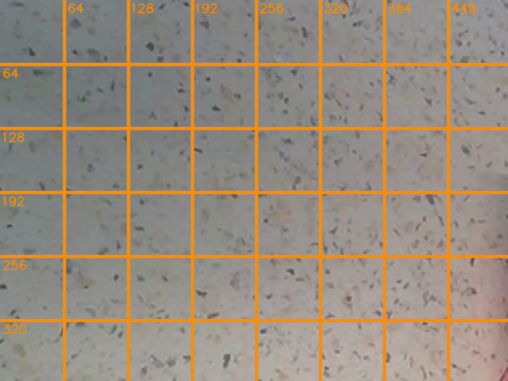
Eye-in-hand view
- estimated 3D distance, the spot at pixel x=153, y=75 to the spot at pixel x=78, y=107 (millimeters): 25
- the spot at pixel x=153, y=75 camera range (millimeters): 223
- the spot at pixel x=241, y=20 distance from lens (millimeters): 238
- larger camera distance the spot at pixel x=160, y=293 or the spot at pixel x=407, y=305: spot at pixel x=407, y=305
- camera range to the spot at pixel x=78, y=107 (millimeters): 213
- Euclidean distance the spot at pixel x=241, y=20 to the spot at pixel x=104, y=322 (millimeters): 105
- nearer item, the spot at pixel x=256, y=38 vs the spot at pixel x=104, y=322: spot at pixel x=104, y=322
